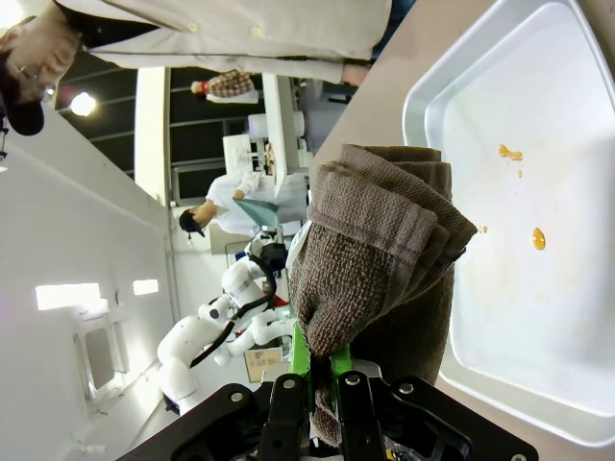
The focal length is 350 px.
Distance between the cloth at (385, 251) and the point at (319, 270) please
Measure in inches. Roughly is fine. 1
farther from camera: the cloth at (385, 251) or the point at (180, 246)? point at (180, 246)
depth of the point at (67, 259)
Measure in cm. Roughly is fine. 246
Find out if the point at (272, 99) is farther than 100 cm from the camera Yes
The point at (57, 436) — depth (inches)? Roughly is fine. 66
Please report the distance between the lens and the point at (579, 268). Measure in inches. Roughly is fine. 8
